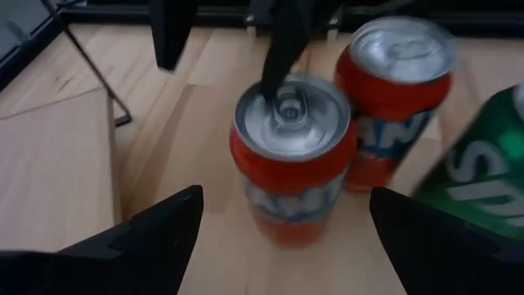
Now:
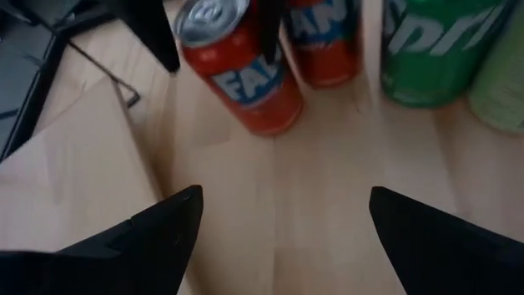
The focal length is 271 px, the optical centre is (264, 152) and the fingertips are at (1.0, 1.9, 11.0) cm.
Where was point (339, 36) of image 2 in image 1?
[391, 154]
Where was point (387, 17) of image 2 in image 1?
[464, 165]
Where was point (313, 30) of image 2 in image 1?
[373, 142]
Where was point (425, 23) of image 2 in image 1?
[516, 195]
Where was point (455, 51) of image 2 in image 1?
out of view
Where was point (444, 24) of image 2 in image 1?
out of view
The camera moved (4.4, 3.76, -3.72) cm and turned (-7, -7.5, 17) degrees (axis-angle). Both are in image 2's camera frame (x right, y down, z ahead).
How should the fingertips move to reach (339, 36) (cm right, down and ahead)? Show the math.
Same point in image 1: (391, 154)
Lens distortion: small
Corrected for the turn = (391, 154) rotated by (7, 7.5, -17) degrees = (429, 74)
Shift in x = 429 - 339 = 90 px
Pixels from centre = 429 - 264 = 165 px
Depth = (focal length * move right - pixels from centre * move ahead) / shift = (271 * 4.4 - 165 * (-3.72)) / 90 = (1192.4 - (-613.8)) / 90 = 1806.2 / 90 = 20.1 cm
Right of the camera = (x - centre x) * depth / focal length = (339 - 264) * 20.1 / 271 = 5.6 cm
Down from the camera = (y - centre y) * depth / focal length = (36 - 152) * 20.1 / 271 = -8.6 cm
Offset = (right, down, depth) - fingertips = (5.6, -8.6, 20.1) - (1.0, 1.9, 11.0) = (4.6, -10.5, 9.1) cm
Between the fingers? no
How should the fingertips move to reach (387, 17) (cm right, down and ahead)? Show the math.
Same point in image 1: (464, 165)
Lens distortion: small
Corrected for the turn = (464, 165) rotated by (7, 7.5, -17) degrees = (518, 59)
Shift in x = 518 - 387 = 131 px
Pixels from centre = 518 - 264 = 254 px
Depth = (focal length * move right - pixels from centre * move ahead) / shift = (271 * 4.4 - 254 * (-3.72)) / 131 = (1192.4 - (-944.88)) / 131 = 2137.28 / 131 = 16.3 cm
Right of the camera = (x - centre x) * depth / focal length = (387 - 264) * 16.3 / 271 = 7.4 cm
Down from the camera = (y - centre y) * depth / focal length = (17 - 152) * 16.3 / 271 = -8.1 cm
Offset = (right, down, depth) - fingertips = (7.4, -8.1, 16.3) - (1.0, 1.9, 11.0) = (6.4, -10.0, 5.3) cm
Between the fingers? no
